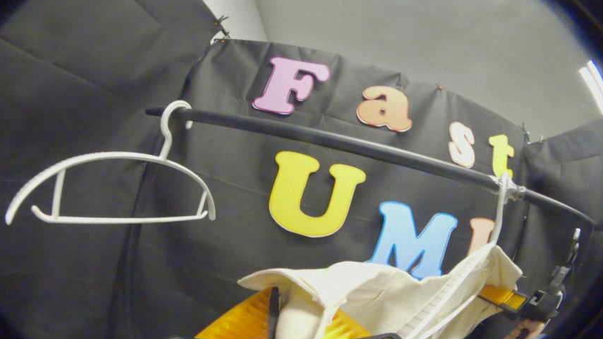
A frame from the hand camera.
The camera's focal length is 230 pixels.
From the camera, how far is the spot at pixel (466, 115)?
about 95.8 cm
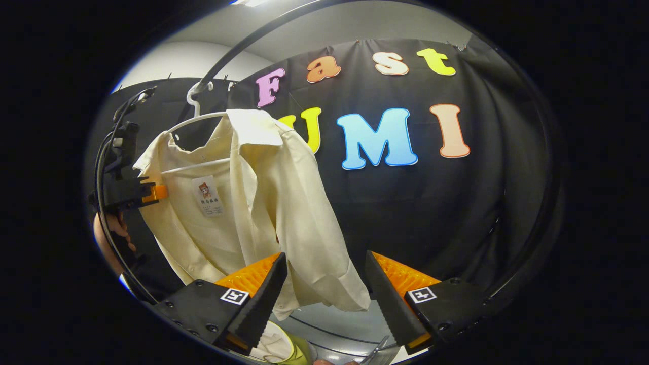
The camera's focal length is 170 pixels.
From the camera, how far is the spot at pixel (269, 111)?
about 90.8 cm
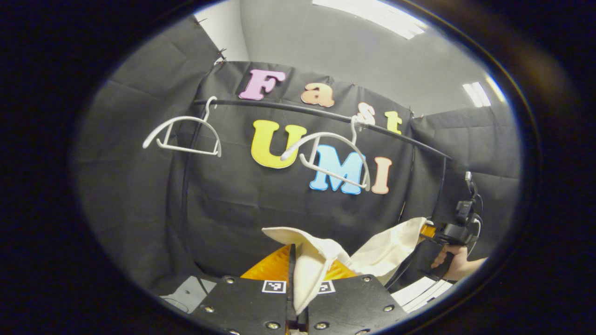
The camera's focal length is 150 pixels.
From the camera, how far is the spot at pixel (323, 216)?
about 49.9 cm
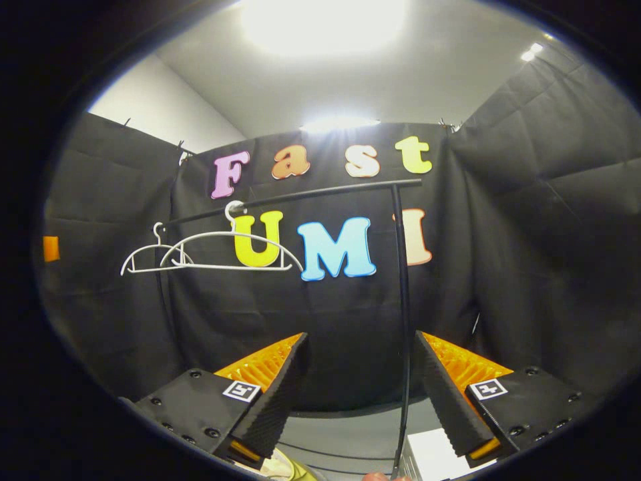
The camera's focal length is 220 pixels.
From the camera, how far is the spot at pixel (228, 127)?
about 219.2 cm
